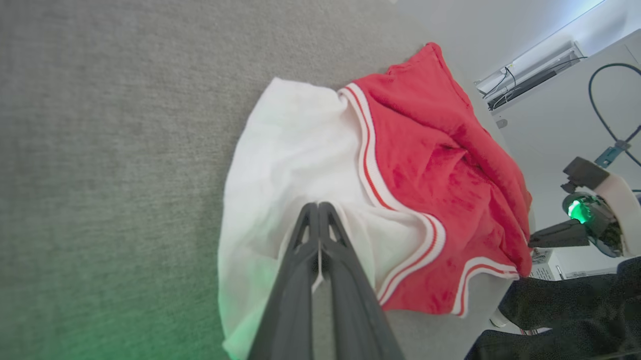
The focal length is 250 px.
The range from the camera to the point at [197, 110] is 0.11 metres.
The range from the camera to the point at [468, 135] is 0.23 metres.
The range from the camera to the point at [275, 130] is 0.12 metres.
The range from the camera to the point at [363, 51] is 0.22 metres.
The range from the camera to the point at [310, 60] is 0.17 metres.
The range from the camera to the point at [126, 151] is 0.09 metres.
